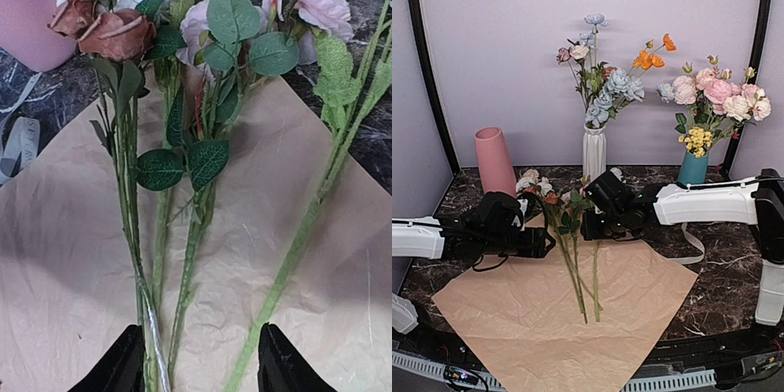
How distant is the cream ribbon at (16, 146) from the gripper fingertips? No need to be exact. Spell it out. -> thirty-two centimetres
